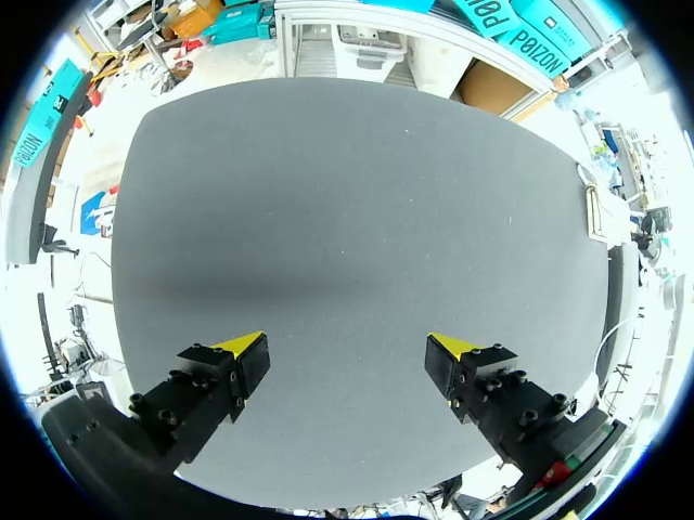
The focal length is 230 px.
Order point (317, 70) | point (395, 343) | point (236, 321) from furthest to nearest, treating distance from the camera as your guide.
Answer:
point (317, 70) > point (395, 343) > point (236, 321)

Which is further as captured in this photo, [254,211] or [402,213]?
[402,213]

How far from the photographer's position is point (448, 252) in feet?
0.846

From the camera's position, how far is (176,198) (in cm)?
21.3

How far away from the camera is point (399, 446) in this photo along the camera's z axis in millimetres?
239

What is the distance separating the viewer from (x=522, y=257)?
0.279 m

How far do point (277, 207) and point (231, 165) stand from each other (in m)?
0.080

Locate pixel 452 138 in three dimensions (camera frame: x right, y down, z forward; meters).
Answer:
(0.151, -0.170, 0.269)

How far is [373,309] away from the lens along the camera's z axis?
0.241 metres

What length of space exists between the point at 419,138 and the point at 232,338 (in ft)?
1.086

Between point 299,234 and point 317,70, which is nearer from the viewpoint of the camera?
point 299,234

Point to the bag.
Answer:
[595,212]

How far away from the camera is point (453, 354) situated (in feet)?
0.259

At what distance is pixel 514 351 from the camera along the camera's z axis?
0.892ft

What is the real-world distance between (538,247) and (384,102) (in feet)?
1.100

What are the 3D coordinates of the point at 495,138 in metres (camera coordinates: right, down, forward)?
(0.247, -0.199, 0.285)

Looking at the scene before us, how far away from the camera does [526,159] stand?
0.296 metres

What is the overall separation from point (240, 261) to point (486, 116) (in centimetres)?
43.6
